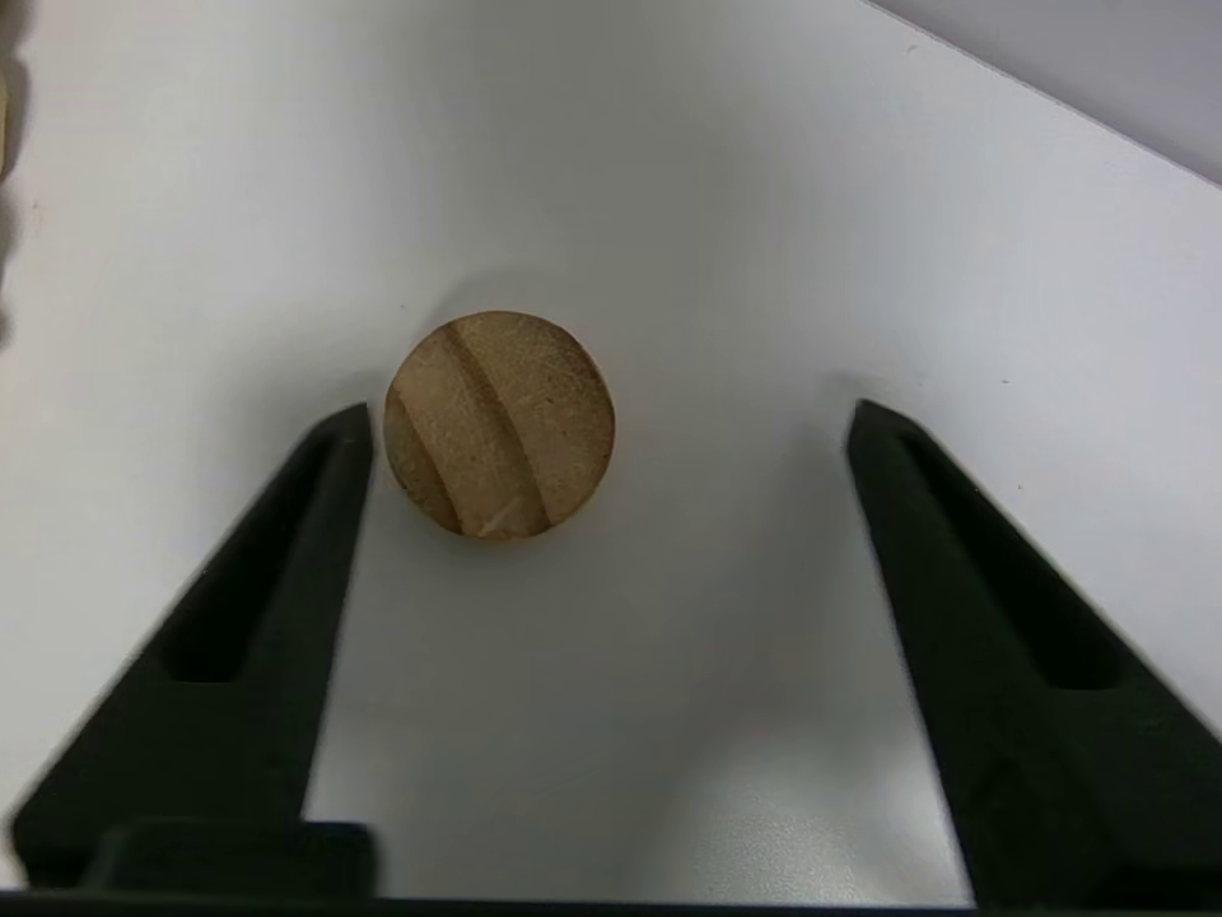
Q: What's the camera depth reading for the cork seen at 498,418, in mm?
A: 117 millimetres
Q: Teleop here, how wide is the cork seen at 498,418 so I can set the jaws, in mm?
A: 32 millimetres
